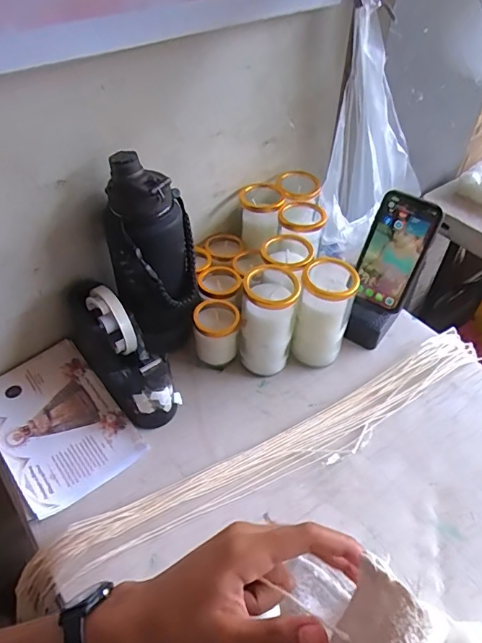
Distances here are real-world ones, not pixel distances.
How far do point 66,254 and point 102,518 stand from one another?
316mm

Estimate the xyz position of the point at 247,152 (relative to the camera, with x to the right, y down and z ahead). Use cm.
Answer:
(0.9, -25.2, 69.4)

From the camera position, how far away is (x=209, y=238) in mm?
727

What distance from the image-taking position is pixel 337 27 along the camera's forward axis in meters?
0.636

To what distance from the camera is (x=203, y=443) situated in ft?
1.871

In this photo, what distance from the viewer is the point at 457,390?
63.2 cm

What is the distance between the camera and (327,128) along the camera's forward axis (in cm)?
74.1

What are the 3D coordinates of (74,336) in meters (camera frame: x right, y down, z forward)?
(-0.235, 0.021, 0.660)

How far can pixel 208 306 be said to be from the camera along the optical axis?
0.625 m

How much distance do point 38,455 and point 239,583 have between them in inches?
13.94

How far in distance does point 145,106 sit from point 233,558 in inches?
19.05

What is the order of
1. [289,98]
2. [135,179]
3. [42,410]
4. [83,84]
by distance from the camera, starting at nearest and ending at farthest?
[83,84] < [135,179] < [42,410] < [289,98]

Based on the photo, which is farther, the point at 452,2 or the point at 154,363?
the point at 452,2

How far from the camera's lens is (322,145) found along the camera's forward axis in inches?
29.81

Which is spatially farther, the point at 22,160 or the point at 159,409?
the point at 159,409

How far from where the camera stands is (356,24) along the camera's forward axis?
0.611 metres

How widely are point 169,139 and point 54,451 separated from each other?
409 mm

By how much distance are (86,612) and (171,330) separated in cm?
38.1

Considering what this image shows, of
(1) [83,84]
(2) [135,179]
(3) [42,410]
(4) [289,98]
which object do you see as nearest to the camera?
(1) [83,84]

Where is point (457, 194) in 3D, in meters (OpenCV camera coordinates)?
(0.462, -0.270, 0.993)

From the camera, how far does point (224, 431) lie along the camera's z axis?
1.909 feet

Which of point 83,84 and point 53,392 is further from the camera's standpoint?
point 53,392

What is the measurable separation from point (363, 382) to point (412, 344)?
10.2 cm
